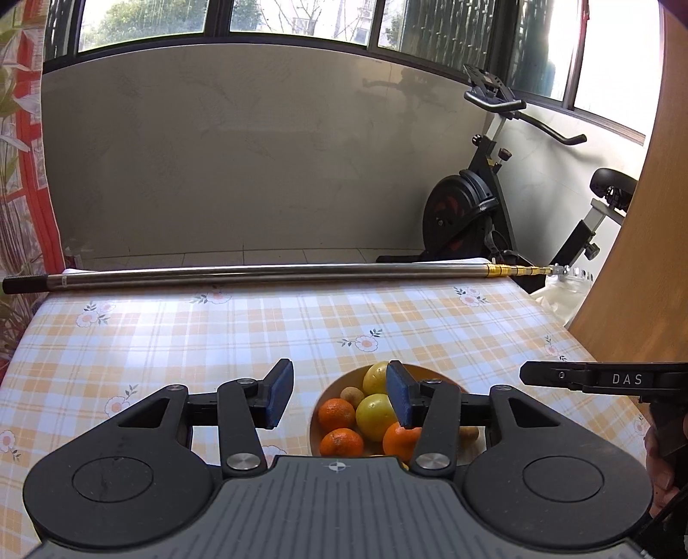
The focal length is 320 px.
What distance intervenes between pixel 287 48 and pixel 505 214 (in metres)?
1.098

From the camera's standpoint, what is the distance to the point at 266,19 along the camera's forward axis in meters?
1.042

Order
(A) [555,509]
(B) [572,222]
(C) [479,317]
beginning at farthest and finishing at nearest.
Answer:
(B) [572,222]
(C) [479,317]
(A) [555,509]

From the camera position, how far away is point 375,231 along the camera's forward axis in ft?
5.496

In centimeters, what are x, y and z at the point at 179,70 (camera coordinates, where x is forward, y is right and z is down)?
(96.1, -64.3, -89.3)

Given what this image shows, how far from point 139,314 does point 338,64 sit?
1.267m

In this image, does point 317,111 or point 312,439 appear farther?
point 317,111

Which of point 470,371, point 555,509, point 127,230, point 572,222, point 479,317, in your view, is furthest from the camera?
point 127,230

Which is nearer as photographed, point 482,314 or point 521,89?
point 482,314

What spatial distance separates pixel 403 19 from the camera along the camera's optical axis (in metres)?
1.173

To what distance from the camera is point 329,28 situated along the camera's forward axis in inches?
44.54

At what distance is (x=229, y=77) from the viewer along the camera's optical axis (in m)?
1.049

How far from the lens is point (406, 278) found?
0.574 meters

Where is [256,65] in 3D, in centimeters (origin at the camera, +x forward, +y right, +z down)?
(104.8, -33.1, -91.5)

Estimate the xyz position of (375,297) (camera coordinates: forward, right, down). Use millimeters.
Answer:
(515, 60, 12)

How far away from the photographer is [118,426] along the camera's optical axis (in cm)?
6.3

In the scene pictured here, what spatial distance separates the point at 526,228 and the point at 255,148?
1259 mm

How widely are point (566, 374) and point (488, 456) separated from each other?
0.170 meters

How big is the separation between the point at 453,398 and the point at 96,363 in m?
0.403

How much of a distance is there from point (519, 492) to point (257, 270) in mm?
482

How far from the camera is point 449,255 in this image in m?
1.389

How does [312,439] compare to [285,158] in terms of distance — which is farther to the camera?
[285,158]

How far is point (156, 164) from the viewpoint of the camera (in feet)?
3.823
